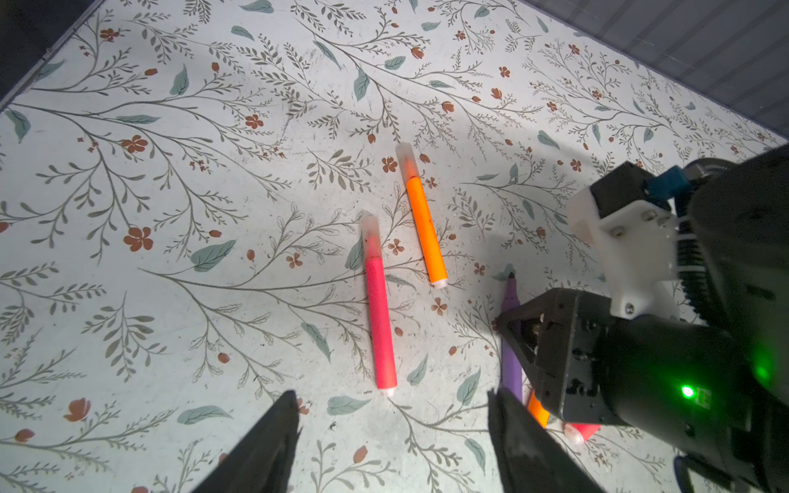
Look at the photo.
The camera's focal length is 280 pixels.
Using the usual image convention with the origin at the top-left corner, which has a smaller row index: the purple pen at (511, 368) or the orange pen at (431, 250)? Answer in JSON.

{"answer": "the orange pen"}

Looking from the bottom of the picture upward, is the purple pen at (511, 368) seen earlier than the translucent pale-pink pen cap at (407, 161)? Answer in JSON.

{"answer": "yes"}

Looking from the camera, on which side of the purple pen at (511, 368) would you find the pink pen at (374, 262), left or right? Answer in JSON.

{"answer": "left"}

